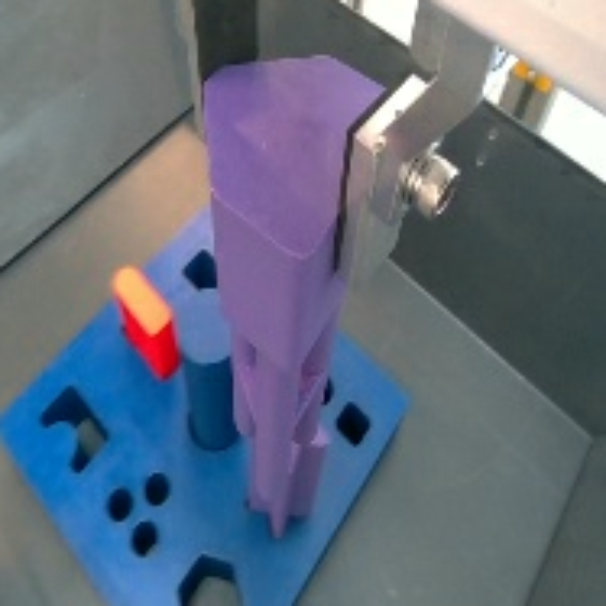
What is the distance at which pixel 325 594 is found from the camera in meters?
0.389

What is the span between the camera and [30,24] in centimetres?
48.5

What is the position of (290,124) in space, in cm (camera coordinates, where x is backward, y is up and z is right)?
(-13.1, 3.5, -0.3)

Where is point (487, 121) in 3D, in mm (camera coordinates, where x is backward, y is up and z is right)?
(-420, 112, 151)

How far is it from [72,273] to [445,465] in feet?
1.222

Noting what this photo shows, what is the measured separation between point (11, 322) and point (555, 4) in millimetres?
500

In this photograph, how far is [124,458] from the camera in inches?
14.40

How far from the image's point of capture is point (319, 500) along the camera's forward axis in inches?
14.47

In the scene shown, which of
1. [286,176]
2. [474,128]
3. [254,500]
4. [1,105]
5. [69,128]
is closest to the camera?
[286,176]

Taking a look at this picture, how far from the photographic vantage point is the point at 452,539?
41.6 centimetres

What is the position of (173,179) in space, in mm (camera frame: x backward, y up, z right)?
(-547, 102, -143)

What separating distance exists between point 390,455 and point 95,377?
0.248 m

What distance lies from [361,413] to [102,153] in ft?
1.139

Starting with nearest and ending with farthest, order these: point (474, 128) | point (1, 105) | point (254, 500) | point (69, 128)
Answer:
1. point (254, 500)
2. point (474, 128)
3. point (1, 105)
4. point (69, 128)

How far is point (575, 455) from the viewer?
0.457 meters

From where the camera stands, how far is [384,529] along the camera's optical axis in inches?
16.28

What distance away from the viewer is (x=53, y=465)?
1.174 feet

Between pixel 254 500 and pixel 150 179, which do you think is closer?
pixel 254 500

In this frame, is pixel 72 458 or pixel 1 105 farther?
pixel 1 105

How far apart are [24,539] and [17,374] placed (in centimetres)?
11.3

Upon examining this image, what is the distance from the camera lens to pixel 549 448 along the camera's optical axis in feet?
1.500

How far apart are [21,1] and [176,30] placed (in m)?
0.169

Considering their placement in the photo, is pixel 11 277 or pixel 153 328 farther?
pixel 11 277
